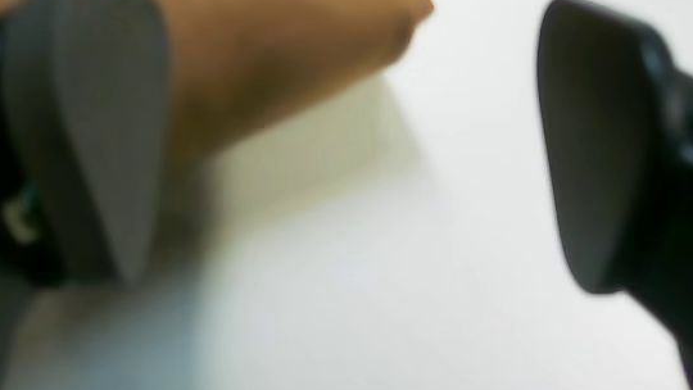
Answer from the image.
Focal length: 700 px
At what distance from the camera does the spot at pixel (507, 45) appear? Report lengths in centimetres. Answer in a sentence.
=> The spot at pixel (507, 45) is at a depth of 21.0 cm.
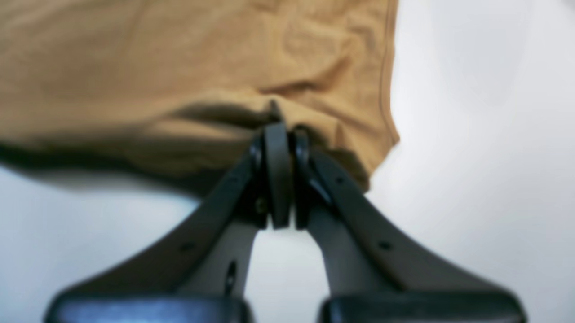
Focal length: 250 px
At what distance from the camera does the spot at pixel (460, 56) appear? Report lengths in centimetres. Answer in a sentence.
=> The spot at pixel (460, 56) is at a depth of 24.3 cm.
